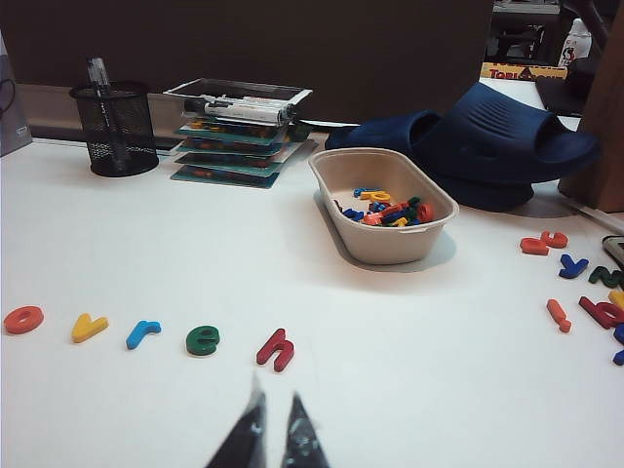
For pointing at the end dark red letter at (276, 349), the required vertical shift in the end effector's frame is down.
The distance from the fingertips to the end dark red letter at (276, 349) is 8.6 inches.
